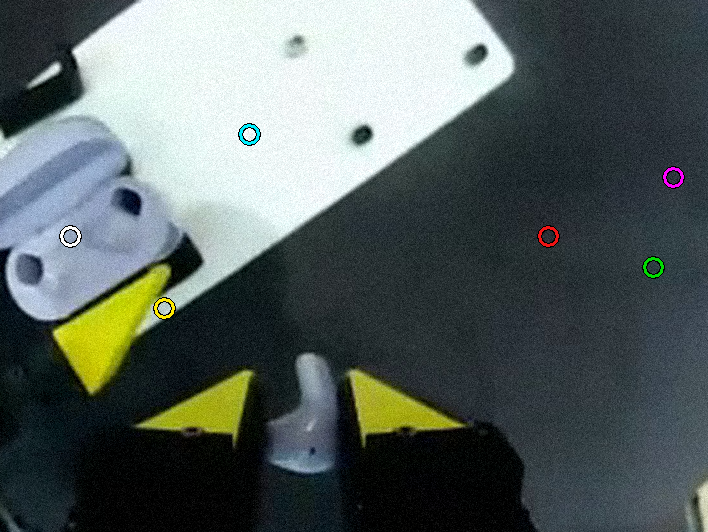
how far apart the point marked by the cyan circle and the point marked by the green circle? 256 mm.
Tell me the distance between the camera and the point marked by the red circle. 298 mm.
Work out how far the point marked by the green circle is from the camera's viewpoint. 305 mm.
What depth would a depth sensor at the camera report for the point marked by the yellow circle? 284 mm.
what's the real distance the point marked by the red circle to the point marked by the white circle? 253 mm.
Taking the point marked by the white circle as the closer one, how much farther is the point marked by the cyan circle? 152 mm.
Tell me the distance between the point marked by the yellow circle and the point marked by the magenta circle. 317 mm.
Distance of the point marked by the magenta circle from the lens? 300 mm.
